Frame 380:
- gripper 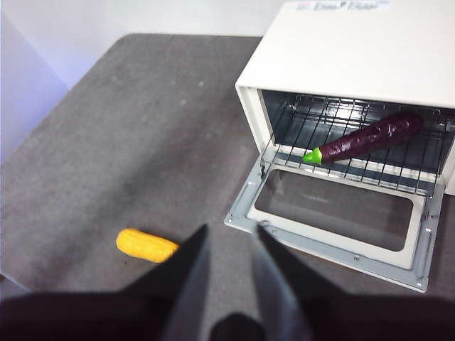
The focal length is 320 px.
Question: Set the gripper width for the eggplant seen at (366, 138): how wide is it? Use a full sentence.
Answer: A gripper closing on the eggplant seen at (366, 138) needs an opening of about 39 mm.

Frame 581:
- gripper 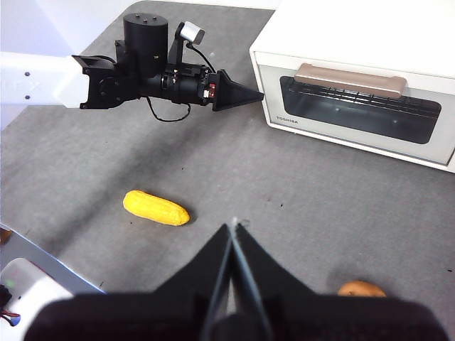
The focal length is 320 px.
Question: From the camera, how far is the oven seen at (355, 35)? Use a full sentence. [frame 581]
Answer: The camera is separated from the oven seen at (355, 35) by 429 mm.

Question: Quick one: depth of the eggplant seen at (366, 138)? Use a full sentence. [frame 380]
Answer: Along the camera's viewing axis, the eggplant seen at (366, 138) is 449 mm out.

